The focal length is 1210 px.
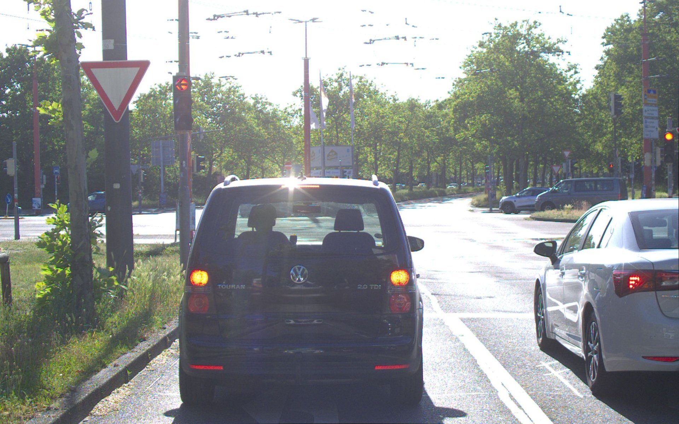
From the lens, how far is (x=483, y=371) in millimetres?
10462

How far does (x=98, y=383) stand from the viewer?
8884 mm

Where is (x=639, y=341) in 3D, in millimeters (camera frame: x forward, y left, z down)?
(8275, -2062, 912)

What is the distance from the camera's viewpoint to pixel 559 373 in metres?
10.4

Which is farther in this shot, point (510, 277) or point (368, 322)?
point (510, 277)

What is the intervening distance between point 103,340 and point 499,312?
20.2ft

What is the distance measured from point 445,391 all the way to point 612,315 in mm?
1507

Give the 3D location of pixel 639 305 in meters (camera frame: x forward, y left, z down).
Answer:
(8.33, -2.08, 0.66)

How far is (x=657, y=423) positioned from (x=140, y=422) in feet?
11.4

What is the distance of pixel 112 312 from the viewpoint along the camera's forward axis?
39.5 feet

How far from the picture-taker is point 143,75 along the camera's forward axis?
1453cm

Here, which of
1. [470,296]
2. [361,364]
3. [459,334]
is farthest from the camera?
[470,296]

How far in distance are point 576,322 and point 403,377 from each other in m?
2.73

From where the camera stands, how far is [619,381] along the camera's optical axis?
8735 mm

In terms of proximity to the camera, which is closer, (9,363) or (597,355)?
(9,363)

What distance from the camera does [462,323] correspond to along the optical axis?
46.6ft

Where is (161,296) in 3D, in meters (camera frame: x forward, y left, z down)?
(13.65, 1.98, 0.99)

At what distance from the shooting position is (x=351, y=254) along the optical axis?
8.03m

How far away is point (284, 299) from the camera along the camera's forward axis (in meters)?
8.07

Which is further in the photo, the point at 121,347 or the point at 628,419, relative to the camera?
the point at 121,347

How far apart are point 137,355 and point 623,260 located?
4255 mm

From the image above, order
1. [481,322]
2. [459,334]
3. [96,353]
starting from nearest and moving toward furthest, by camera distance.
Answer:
[96,353], [459,334], [481,322]

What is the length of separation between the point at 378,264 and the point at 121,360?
3051 millimetres
